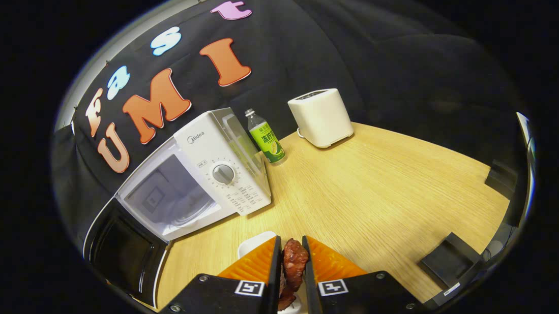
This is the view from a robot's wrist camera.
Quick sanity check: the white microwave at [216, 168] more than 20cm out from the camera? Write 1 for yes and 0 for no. 1
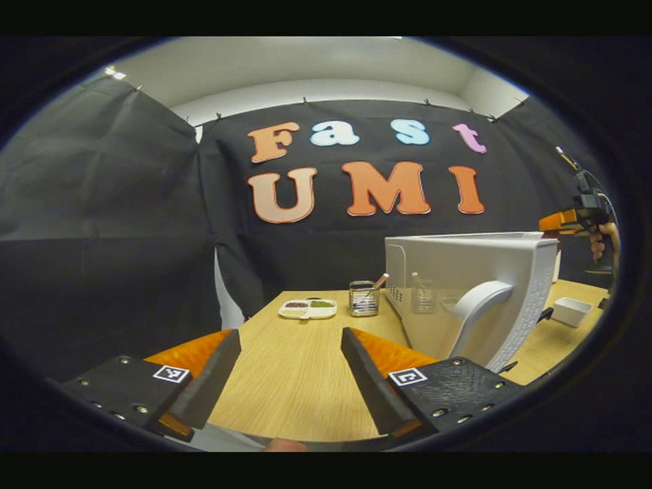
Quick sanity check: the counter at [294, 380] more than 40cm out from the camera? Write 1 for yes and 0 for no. 0
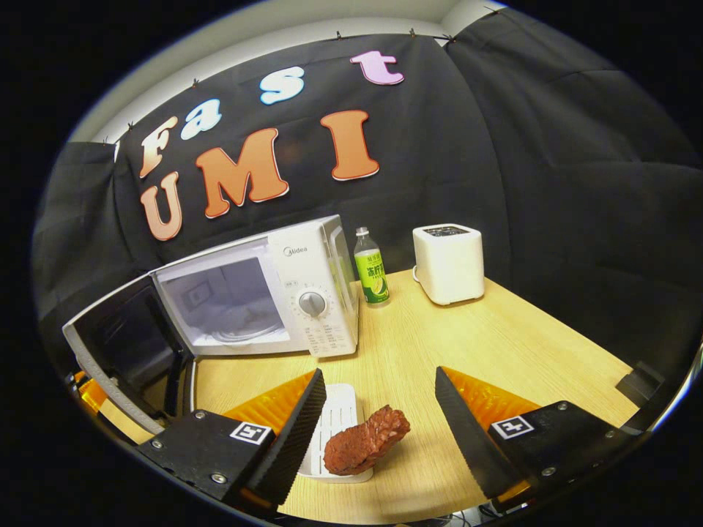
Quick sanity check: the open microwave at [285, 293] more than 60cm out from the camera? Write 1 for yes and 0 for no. 0
